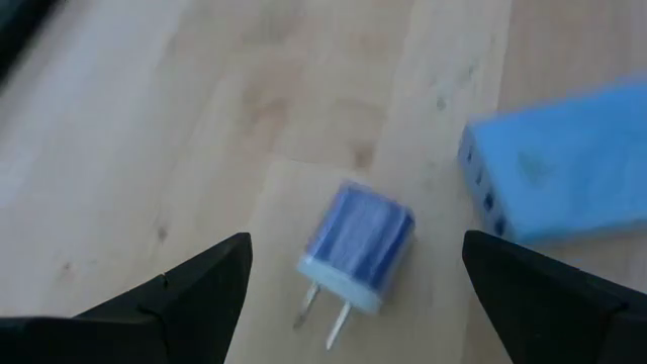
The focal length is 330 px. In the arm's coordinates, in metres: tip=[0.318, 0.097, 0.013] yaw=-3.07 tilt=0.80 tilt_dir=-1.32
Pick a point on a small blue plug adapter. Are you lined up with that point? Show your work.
Small blue plug adapter: pixel (356, 243)
Where the gripper would land if it went straight down: (356, 242)
Error right in the picture: about 0.000 m
Error up in the picture: about -0.001 m
Picture right, in the arm's axes = (cos(yaw), sin(yaw)) = (cos(-3.07), sin(-3.07)) = (-0.997, -0.072)
Picture up, in the arm's axes = (-sin(yaw), cos(yaw)) = (0.072, -0.997)
Move = error right * picture right + error up * picture up = 0.000 * (-0.997, -0.072) + (-0.001) * (0.072, -0.997) = (0.000, 0.001) m
Goal = tip + move = (0.318, 0.097) + (0.000, 0.001) = (0.318, 0.098) m
Distance to move = sqrt(0.000^2 + 0.001^2) = 0.001 m
Lined up (within 0.02 m)? 0.001 < 0.02, so yes
